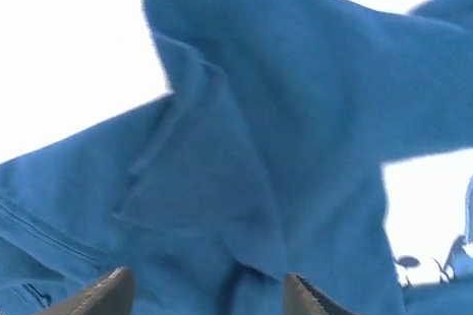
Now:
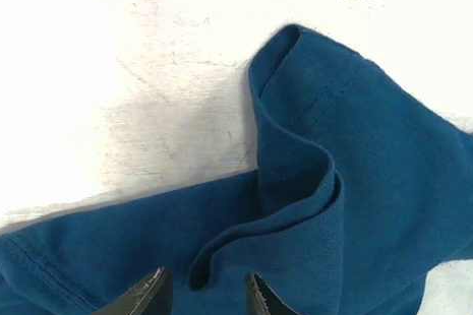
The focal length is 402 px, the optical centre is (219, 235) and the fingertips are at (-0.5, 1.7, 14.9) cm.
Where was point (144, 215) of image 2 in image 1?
[79, 143]
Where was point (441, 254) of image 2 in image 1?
[385, 143]
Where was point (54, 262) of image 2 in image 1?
[3, 195]
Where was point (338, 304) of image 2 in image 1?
[275, 206]
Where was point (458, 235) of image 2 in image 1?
[395, 119]
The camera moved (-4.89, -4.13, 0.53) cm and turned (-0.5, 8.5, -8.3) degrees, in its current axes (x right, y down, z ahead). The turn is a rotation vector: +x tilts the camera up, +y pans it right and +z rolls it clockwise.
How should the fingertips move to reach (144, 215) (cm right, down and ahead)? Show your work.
Match in image 1: (79, 143)
Lens distortion: small
Corrected for the turn = (79, 143) rotated by (0.5, -8.5, 8.3) degrees = (24, 108)
Shift in x = 24 - 144 = -120 px
Pixels from centre = 24 - 219 = -195 px
Depth = (focal length * move right - pixels from centre * move ahead) / shift = (402 * (-4.89) - (-195) * 0.53) / (-120) = (-1965.78 - (-103.35)) / (-120) = -1862.43 / (-120) = 15.5 cm
Right of the camera = (x - centre x) * depth / focal length = (144 - 219) * 15.5 / 402 = -2.9 cm
Down from the camera = (y - centre y) * depth / focal length = (215 - 235) * 15.5 / 402 = -0.8 cm
Offset = (right, down, depth) - fingertips = (-2.9, -0.8, 15.5) - (-0.5, 1.7, 14.9) = (-2.4, -2.5, 0.6) cm
Would the fingertips close on that exact spot? no
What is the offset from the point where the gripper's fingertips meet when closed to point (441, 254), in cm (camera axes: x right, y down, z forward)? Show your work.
Match in image 1: (385, 143)
Lens distortion: small
Corrected for the turn = (385, 143) rotated by (0.5, -8.5, 8.3) degrees = (330, 164)
Shift in x = 330 - 441 = -111 px
Pixels from centre = 330 - 219 = 111 px
Depth = (focal length * move right - pixels from centre * move ahead) / shift = (402 * (-4.89) - 111 * 0.53) / (-111) = (-1965.78 - 58.83) / (-111) = -2024.61 / (-111) = 18.2 cm
Right of the camera = (x - centre x) * depth / focal length = (441 - 219) * 18.2 / 402 = 10.1 cm
Down from the camera = (y - centre y) * depth / focal length = (254 - 235) * 18.2 / 402 = 0.9 cm
Offset = (right, down, depth) - fingertips = (10.1, 0.9, 18.2) - (-0.5, 1.7, 14.9) = (10.6, -0.8, 3.3) cm
Would the fingertips close on that exact spot? no
